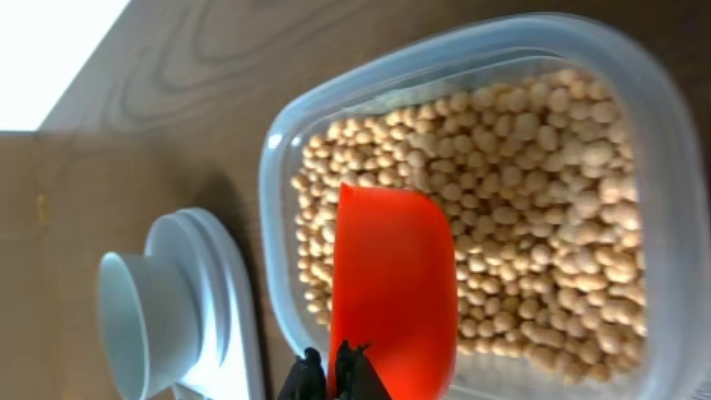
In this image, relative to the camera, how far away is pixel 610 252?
14.2 cm

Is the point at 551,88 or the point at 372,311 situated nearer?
the point at 372,311

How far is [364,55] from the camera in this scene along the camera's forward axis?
271 millimetres

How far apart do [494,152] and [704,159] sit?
2.53 inches

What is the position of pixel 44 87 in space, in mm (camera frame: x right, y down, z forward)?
(-500, -182, 757)

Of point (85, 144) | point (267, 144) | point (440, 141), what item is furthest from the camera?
point (85, 144)

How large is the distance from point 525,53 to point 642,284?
0.07 m

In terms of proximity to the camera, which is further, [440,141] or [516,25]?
[440,141]

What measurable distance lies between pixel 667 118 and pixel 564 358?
7.6 centimetres

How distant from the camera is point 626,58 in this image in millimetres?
114

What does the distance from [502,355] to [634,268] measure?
51mm

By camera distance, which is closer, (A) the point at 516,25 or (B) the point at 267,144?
(A) the point at 516,25

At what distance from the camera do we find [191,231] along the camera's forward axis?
1.215 ft

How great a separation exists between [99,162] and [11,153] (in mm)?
481

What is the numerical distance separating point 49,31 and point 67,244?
430mm

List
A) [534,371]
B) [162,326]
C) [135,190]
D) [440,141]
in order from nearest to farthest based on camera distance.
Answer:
[534,371], [440,141], [162,326], [135,190]

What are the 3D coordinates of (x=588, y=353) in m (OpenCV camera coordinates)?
(0.066, 0.044, 0.144)

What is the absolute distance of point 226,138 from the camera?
1.273ft

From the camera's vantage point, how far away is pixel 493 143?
164mm

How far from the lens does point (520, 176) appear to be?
162 mm

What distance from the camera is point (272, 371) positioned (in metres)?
0.36

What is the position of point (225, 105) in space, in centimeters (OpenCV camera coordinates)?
(-10.4, -7.5, 38.6)

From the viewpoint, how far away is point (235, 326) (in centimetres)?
35.5
